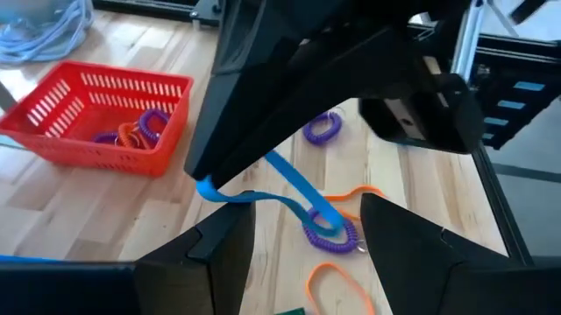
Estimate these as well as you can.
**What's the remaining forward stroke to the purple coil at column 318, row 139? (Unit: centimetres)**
Around 23.2 cm.

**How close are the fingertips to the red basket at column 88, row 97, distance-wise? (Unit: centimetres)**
Around 35.0 cm.

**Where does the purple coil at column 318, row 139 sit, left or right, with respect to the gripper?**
Right.

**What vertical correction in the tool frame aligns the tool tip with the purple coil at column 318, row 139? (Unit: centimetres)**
3.8 cm down.

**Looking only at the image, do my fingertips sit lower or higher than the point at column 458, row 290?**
Higher.

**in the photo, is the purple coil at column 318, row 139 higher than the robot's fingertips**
Yes.

